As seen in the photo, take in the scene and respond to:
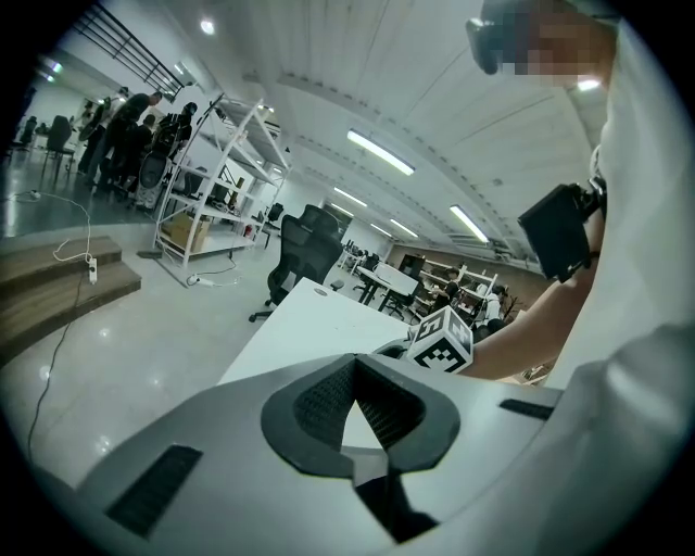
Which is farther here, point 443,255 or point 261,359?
point 443,255

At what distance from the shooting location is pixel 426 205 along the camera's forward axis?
388.0 cm

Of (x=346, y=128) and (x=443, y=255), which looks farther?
(x=443, y=255)

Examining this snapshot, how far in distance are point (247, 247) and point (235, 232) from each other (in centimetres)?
39.6

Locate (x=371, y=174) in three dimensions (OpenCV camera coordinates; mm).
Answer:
(492, -2550, 3754)

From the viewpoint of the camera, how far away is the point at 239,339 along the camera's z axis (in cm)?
107.6

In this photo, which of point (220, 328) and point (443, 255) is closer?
point (220, 328)

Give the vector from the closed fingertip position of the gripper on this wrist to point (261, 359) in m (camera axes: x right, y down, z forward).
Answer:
(-0.146, 0.076, 0.105)

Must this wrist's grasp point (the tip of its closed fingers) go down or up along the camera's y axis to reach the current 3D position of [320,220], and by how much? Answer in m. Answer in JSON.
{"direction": "up", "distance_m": 0.410}

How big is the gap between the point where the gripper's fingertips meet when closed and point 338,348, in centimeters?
26.7

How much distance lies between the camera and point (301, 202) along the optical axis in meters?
5.335

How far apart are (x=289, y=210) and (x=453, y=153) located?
5.066 metres

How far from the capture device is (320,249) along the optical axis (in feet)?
3.534

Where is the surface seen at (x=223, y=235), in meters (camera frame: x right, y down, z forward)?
(-2.274, -0.707, 2.418)

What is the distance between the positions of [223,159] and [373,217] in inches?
181.63

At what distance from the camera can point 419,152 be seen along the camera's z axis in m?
1.997

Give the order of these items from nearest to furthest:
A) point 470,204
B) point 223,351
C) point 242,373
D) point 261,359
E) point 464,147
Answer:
1. point 242,373
2. point 261,359
3. point 223,351
4. point 464,147
5. point 470,204

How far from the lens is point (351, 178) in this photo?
4.391 metres

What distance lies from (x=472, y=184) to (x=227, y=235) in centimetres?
436.1

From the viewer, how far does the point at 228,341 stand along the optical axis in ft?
3.268

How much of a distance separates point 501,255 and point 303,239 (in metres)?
4.349

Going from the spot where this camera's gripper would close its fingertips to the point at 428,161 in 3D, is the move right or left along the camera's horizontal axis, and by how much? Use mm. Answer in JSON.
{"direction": "right", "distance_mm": 1130}

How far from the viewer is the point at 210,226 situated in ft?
7.710

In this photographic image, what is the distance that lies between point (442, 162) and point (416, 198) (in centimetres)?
174.1

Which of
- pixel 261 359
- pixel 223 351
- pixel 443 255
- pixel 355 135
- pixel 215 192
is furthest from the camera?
pixel 443 255

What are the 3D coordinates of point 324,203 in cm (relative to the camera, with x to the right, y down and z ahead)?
(-96.4, -245.1, 531.3)

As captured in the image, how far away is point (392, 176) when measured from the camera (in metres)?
3.387
